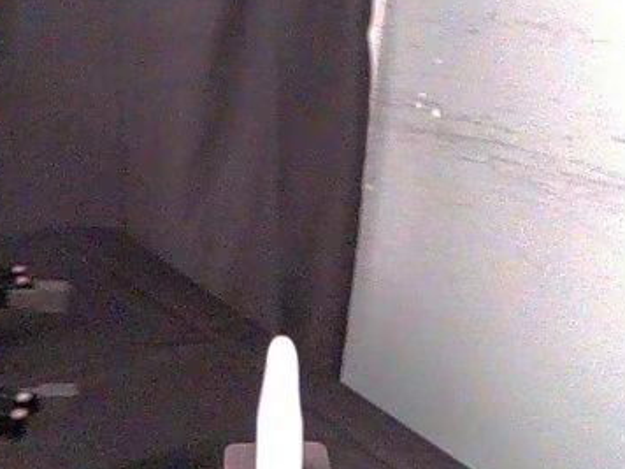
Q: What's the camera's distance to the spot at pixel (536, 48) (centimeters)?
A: 73.6 centimeters
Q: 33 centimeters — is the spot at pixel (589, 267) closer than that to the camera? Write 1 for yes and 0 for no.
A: 0
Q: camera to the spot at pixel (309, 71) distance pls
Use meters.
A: 0.866 meters
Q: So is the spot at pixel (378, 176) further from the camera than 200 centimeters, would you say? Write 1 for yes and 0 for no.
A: 0
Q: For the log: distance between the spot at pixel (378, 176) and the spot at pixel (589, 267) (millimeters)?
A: 290 millimeters
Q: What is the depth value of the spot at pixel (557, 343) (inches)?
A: 30.4 inches
